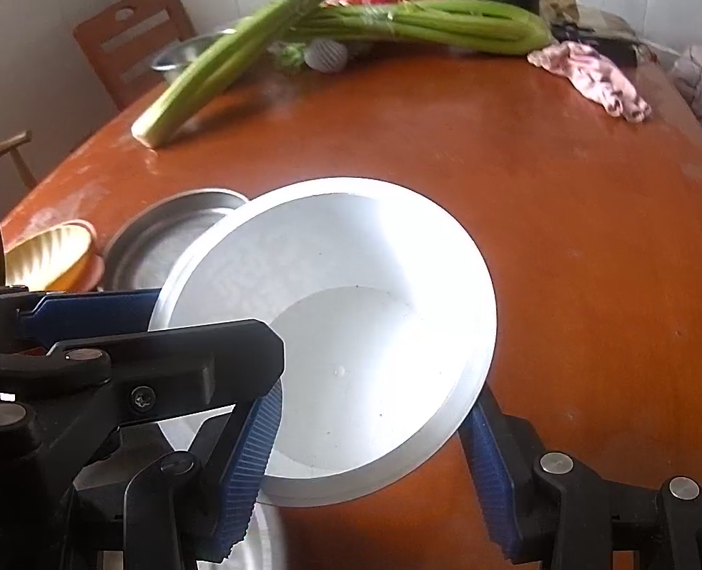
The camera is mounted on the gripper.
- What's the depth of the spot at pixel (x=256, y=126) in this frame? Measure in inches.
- 18.9 inches.
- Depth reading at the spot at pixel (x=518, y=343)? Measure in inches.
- 9.7 inches.
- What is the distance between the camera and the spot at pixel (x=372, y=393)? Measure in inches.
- 5.9 inches.
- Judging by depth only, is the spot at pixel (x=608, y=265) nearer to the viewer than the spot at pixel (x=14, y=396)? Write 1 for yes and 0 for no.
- 0
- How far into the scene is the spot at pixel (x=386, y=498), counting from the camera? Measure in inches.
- 7.8 inches.
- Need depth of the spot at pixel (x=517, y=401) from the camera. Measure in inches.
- 8.8 inches.
